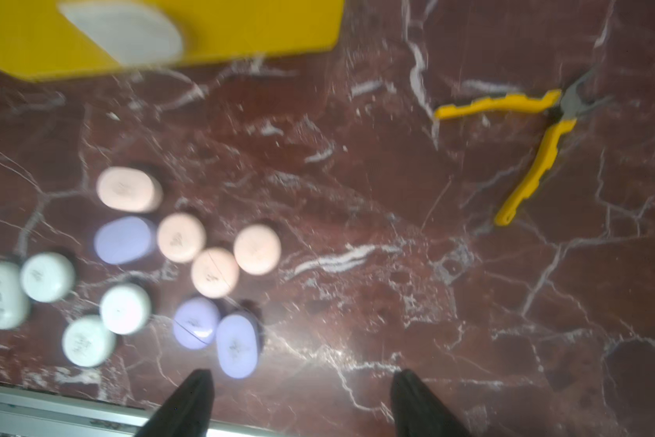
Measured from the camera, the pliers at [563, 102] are 271 mm away.
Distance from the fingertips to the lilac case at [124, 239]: 256 mm.
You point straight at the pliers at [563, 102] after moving 269 mm to the right and 78 mm up.
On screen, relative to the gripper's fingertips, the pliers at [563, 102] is higher.
